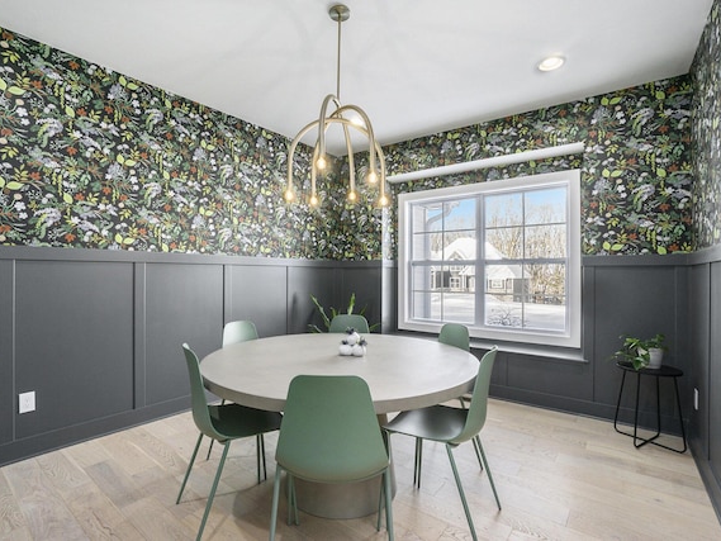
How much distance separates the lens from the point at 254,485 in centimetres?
213

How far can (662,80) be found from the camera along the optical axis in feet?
9.80

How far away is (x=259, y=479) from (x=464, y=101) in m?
3.23

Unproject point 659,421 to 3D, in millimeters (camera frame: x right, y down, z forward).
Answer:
(2128, 1076, 2845)

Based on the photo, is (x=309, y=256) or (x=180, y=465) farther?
(x=309, y=256)

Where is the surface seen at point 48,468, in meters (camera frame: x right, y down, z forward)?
(-1.88, 1.19, 2.26)

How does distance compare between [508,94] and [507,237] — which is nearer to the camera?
[508,94]

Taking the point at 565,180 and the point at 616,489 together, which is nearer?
the point at 616,489

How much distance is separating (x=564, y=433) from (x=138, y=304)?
3351 millimetres

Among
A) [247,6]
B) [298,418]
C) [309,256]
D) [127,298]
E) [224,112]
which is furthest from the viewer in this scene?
[309,256]

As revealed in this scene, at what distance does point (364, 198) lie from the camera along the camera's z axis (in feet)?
15.2

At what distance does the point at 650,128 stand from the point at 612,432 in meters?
2.31

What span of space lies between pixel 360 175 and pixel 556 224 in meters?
2.24

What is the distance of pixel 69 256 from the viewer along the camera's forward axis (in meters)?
2.55

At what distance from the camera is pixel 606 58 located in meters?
2.69

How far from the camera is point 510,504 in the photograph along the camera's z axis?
201cm

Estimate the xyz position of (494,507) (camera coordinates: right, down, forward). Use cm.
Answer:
(67, 119, 198)

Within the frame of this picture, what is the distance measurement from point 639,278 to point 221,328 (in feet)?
11.5

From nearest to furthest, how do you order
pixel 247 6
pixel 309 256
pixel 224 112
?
pixel 247 6 → pixel 224 112 → pixel 309 256

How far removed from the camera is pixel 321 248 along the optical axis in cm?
470

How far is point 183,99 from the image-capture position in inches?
128

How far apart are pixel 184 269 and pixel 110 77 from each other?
1520 mm

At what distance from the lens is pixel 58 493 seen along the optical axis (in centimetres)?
201
